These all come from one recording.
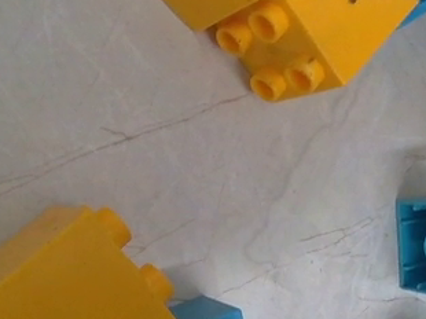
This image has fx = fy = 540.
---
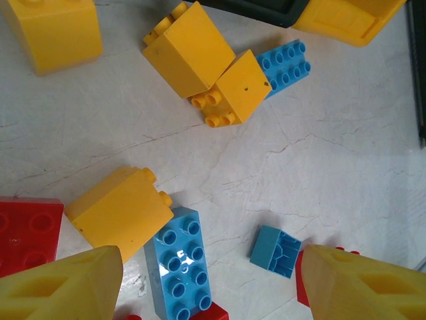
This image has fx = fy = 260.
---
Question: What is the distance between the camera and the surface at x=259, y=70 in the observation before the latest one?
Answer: Estimated at 15.2cm.

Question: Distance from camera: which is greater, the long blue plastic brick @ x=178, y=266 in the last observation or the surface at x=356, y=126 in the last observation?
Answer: The surface at x=356, y=126 in the last observation is the more distant one.

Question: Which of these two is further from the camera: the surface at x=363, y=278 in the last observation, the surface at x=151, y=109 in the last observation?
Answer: The surface at x=151, y=109 in the last observation sits farther back.

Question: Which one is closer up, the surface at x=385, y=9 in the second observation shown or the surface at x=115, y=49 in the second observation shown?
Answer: The surface at x=115, y=49 in the second observation shown is nearer the lens.

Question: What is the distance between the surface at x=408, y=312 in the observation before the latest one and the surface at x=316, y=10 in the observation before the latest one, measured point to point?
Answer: 11.6cm

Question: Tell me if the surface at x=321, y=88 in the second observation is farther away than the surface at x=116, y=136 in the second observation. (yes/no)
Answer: Yes

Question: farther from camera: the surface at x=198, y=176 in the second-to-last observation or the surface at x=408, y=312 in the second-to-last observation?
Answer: The surface at x=408, y=312 in the second-to-last observation is the farther one.

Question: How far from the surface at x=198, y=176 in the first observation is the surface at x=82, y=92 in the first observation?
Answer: I'd say 3.9cm.

